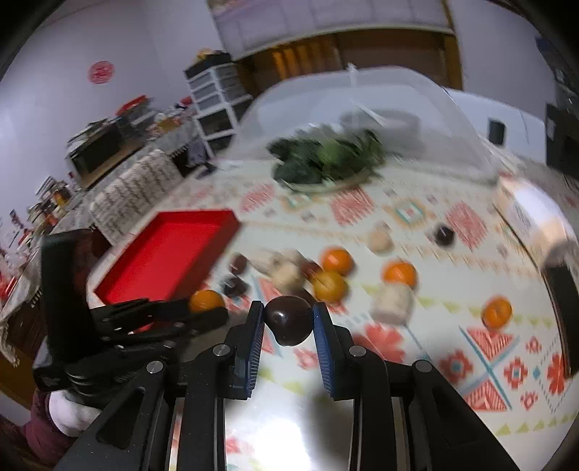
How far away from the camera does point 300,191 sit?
38.7 cm

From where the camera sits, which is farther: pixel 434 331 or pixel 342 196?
pixel 342 196

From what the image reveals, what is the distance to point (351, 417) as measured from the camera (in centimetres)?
13.9

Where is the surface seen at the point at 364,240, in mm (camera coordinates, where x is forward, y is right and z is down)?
(273, 100, -12)

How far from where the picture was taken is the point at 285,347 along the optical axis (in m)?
0.203

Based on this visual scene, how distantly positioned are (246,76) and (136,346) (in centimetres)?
186.7

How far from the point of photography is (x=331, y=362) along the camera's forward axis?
7.2cm

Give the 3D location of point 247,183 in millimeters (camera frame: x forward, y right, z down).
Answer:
(479, -88, -148)

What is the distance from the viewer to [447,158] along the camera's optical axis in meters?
0.314

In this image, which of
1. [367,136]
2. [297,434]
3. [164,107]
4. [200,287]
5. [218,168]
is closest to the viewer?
[297,434]

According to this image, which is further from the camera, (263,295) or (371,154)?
(371,154)

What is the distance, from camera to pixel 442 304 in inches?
7.17

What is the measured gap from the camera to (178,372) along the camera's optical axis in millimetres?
67

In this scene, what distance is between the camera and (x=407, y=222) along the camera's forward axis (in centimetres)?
27.3

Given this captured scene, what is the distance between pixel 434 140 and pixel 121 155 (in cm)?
161.8

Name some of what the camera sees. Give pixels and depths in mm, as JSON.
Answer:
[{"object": "dark fruit", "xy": [289, 319], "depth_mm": 109}, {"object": "counter", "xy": [415, 225], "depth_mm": 267}]

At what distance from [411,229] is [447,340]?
0.511 feet

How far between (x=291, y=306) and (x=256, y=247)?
0.689ft
